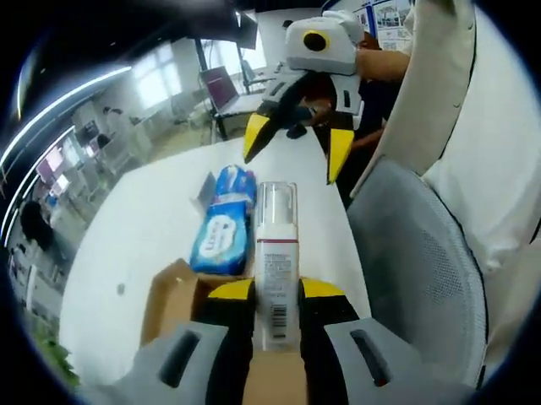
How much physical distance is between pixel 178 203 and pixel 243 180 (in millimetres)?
244

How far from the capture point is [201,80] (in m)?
0.636

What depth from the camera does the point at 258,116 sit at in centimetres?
15.9

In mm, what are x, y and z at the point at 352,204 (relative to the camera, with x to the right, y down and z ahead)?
(173, 8, 380)

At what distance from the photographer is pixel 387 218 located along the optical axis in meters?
0.283

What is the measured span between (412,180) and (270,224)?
0.262 metres

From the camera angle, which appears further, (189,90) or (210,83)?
(189,90)

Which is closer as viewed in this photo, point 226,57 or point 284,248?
point 284,248

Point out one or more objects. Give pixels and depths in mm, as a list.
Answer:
- bottle (276,253): 106 mm
- blue wipes pack (221,219): 386 mm
- table (161,211): 502 mm

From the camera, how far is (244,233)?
351 mm

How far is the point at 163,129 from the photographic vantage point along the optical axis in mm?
3752

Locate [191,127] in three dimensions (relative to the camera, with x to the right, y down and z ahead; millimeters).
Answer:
(-1281, -1099, 2307)

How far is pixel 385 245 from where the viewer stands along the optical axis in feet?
0.916

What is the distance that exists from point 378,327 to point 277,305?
0.061 m

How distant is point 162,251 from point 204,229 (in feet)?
0.502

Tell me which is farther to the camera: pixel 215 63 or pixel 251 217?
pixel 215 63

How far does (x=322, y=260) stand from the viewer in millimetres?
316

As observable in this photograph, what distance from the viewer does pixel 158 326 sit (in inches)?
9.12
